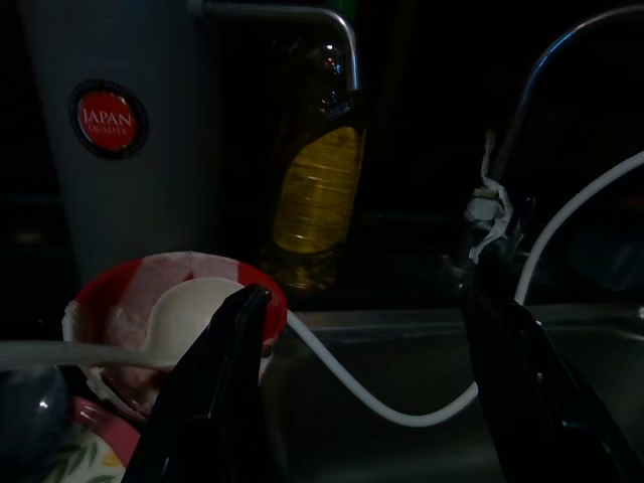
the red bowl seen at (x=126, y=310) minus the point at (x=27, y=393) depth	2.7 inches
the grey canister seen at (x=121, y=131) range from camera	10.6 inches
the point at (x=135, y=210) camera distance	11.9 inches
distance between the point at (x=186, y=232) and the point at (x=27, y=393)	6.1 inches
